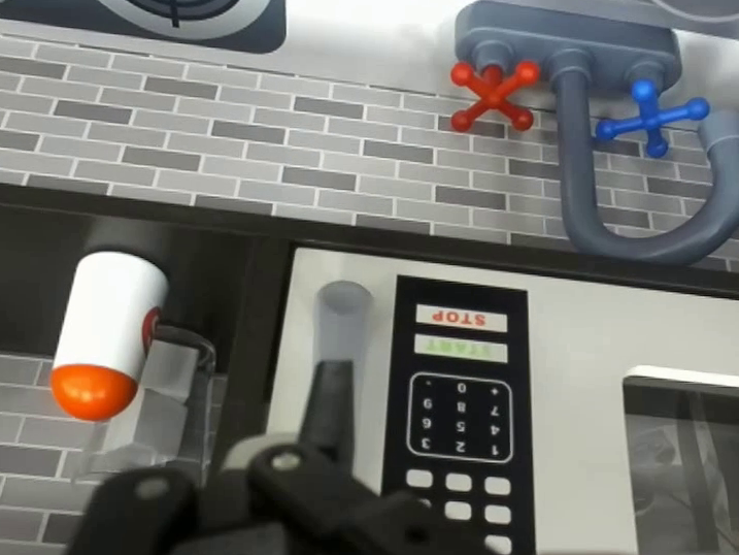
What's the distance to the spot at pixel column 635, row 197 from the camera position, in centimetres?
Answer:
45.5 centimetres.
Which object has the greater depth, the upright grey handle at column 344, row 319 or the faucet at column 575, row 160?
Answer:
The faucet.
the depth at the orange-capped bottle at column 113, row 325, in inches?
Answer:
10.7 inches.
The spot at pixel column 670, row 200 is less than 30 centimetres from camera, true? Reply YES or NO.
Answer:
NO.
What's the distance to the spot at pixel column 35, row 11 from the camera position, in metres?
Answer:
0.460 metres.
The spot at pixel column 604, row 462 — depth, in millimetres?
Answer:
239 millimetres.
